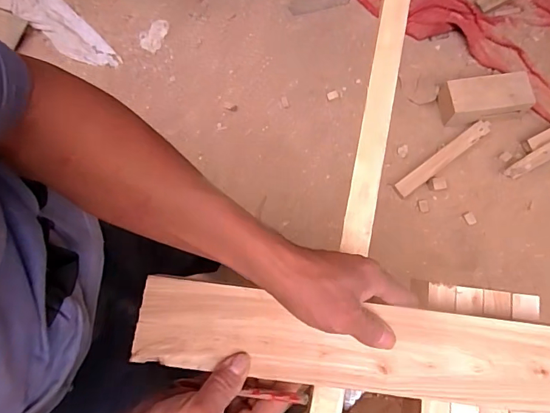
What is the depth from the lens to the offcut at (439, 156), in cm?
137.5
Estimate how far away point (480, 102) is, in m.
1.31
